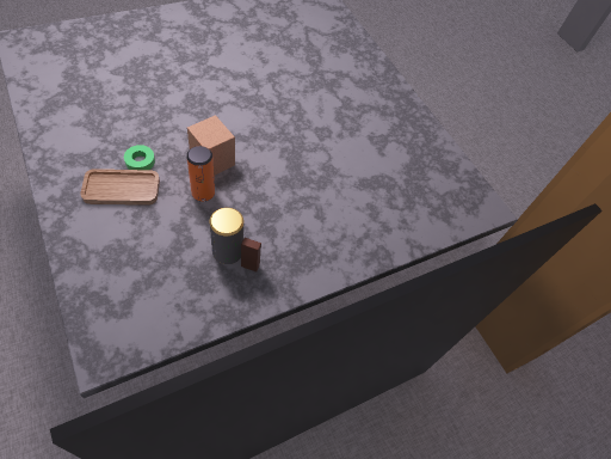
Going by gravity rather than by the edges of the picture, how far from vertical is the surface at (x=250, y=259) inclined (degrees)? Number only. 0
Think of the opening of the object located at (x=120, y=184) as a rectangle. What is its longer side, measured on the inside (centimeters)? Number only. 14
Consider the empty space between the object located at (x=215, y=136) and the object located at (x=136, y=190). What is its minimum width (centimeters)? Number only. 9
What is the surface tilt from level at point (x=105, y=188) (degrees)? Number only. 0
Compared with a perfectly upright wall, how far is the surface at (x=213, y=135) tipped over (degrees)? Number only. 90
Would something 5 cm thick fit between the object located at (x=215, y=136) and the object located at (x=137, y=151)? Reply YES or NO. YES
